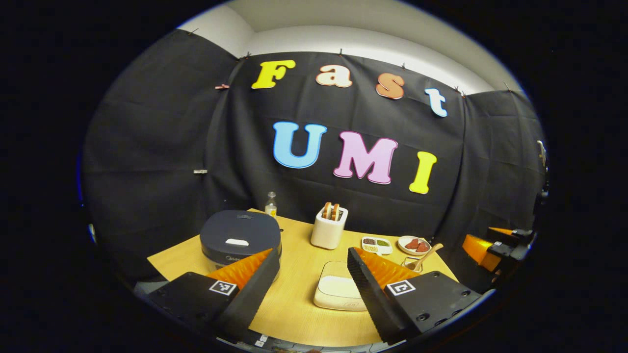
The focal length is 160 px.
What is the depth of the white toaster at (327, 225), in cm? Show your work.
Physical size ≈ 12.8 cm
Edges: (314, 222), (343, 230)
Size in the image = √((343 − 314)² + (230 − 222)²) = 30 px
Distance from the camera = focal length × physical size / size in the image = 160 × 12.8 / 30 = 68.3 cm
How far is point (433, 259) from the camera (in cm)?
52.6
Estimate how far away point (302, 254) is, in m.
0.57
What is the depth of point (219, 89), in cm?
84.2
